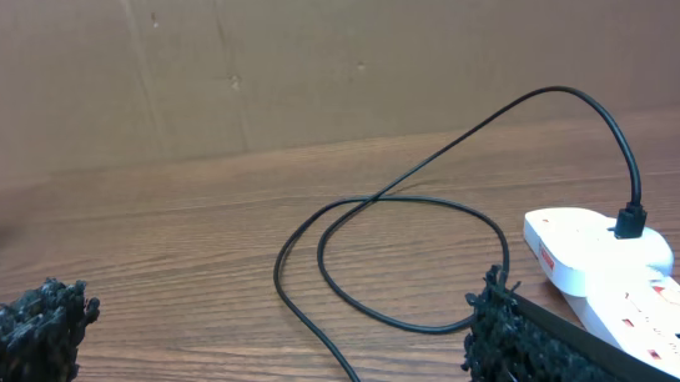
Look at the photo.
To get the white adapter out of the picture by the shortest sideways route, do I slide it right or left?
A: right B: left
A
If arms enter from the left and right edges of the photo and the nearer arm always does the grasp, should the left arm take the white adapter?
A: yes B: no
B
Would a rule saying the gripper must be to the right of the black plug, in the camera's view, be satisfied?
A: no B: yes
A
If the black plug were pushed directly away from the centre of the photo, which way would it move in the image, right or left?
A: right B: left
A
